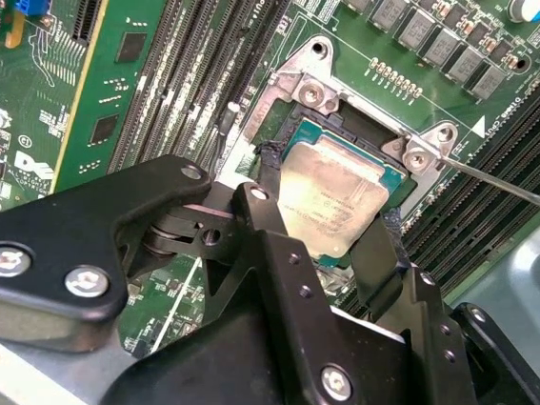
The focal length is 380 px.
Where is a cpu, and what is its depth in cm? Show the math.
Position in the image: (330, 194)
Edge pixels: (279, 167), (371, 222)
Size in pixels = √((371 - 279)² + (222 - 167)²) = 107 px
Actual size ≈ 4.2 cm
Distance = focal length × actual size / size in pixels = 380 × 4.2 / 107 = 14.9 cm
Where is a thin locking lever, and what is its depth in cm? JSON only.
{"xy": [524, 194], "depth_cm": 10.2}
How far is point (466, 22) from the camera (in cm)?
12.0
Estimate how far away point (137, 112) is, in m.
0.14
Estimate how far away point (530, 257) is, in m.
0.16
